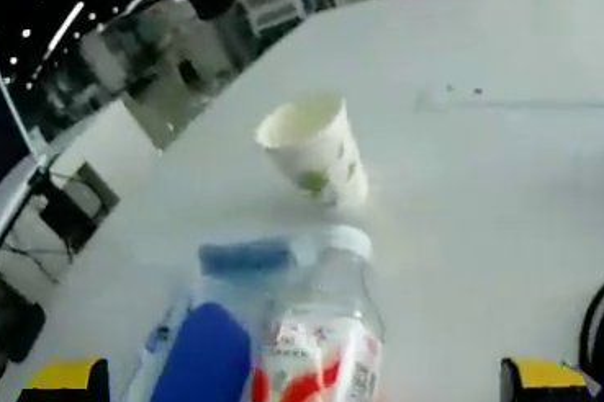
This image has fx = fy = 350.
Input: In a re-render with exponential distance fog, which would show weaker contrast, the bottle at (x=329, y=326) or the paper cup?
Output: the paper cup
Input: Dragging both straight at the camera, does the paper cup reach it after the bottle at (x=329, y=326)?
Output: yes
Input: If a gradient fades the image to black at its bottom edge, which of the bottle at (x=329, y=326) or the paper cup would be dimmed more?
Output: the bottle
